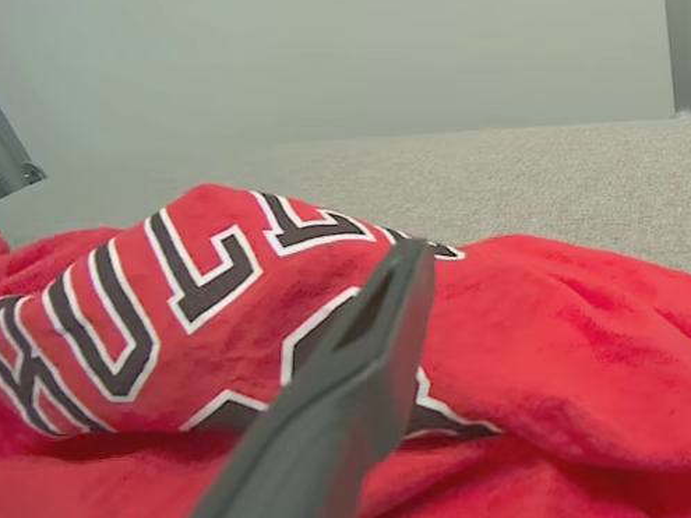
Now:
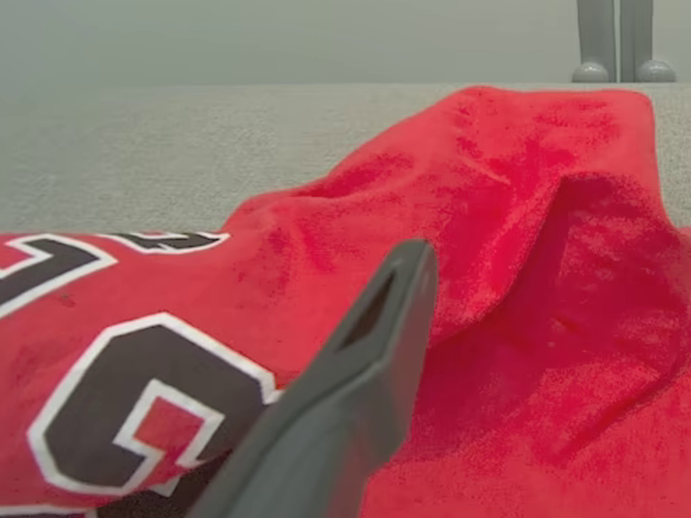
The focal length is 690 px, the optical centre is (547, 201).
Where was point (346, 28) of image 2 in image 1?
[462, 94]
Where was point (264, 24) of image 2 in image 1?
[390, 94]
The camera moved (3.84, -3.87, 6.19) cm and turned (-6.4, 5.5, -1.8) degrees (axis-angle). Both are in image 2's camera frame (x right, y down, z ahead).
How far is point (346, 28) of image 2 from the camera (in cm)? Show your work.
Match in image 1: (462, 94)
Lens distortion: small
Corrected for the turn = (462, 94) rotated by (6.4, -5.5, 1.8) degrees = (396, 7)
Disparity in x = 396 - 346 = 50 px
Pixels from centre = 396 - 547 = -151 px
Depth = (focal length × move right - pixels from centre × move ahead) / disparity = (690 × 3.84 - (-151) × 6.19) / 50 = (2649.6 - (-934.69)) / 50 = 3584.29 / 50 = 71.7 cm
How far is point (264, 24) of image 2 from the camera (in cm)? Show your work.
Match in image 1: (390, 94)
Lens distortion: small
Corrected for the turn = (390, 94) rotated by (6.4, -5.5, 1.8) degrees = (319, 3)
Disparity in x = 319 - 264 = 55 px
Pixels from centre = 319 - 547 = -228 px
Depth = (focal length × move right - pixels from centre × move ahead) / disparity = (690 × 3.84 - (-228) × 6.19) / 55 = (2649.6 - (-1411.32)) / 55 = 4060.92 / 55 = 73.8 cm
